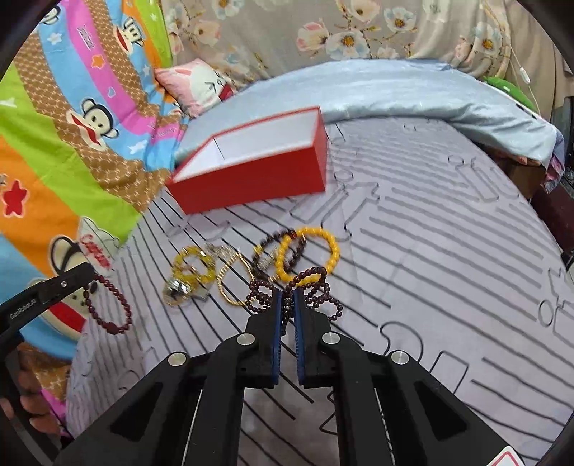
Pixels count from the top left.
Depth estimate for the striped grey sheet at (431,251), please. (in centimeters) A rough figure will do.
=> About 17 centimetres.
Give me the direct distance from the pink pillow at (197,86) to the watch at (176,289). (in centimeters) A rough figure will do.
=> About 102 centimetres.
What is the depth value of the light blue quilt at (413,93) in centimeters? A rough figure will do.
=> About 41 centimetres.
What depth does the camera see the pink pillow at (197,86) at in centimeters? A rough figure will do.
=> About 80 centimetres.
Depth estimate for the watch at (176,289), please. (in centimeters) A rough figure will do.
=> About 22 centimetres.
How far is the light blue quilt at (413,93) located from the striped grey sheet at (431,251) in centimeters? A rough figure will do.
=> About 49 centimetres.
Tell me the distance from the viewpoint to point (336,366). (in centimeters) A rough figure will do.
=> About 6 centimetres.
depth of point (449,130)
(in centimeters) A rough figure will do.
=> About 31 centimetres.
